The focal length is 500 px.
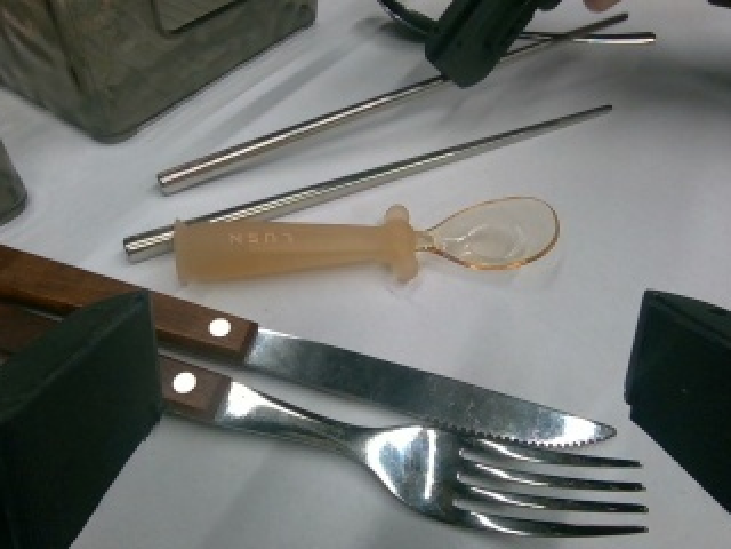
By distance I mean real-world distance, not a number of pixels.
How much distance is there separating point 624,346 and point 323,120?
144 millimetres

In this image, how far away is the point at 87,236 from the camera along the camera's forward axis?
0.163 metres

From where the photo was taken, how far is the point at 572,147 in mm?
234

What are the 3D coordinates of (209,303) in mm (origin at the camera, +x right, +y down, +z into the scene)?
(-49, 9, 153)

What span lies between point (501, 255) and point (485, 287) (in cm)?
1.8

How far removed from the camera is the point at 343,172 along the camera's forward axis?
201 millimetres

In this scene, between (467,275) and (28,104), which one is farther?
(28,104)

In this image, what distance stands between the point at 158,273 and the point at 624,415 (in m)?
0.151

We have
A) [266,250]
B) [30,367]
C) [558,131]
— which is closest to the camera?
[30,367]

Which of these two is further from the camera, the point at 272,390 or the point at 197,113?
the point at 197,113

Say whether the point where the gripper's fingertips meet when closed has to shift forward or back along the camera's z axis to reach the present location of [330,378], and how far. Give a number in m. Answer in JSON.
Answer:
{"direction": "forward", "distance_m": 0.026}

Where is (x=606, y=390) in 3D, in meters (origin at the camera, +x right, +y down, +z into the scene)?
(0.074, 0.035, 0.155)

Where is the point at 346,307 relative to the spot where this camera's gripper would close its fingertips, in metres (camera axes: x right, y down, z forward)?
(-0.012, 0.004, 0.047)

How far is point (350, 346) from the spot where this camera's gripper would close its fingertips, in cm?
4.3

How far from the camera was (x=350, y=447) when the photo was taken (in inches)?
5.08

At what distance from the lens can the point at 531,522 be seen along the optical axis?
0.410 ft

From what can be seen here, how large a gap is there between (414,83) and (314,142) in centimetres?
6.3

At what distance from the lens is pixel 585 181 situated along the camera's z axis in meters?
0.219

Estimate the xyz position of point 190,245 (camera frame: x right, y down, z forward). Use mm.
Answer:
(-54, -9, 151)

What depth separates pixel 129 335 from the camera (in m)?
0.076

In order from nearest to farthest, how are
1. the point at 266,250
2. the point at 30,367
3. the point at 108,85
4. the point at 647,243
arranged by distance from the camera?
the point at 30,367 < the point at 266,250 < the point at 108,85 < the point at 647,243

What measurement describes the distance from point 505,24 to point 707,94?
0.528ft

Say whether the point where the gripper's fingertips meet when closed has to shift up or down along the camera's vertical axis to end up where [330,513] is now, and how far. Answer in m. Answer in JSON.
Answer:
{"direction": "down", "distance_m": 0.052}

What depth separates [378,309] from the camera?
0.161 m

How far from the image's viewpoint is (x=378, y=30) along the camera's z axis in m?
0.281

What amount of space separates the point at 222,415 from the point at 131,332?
2.24 inches
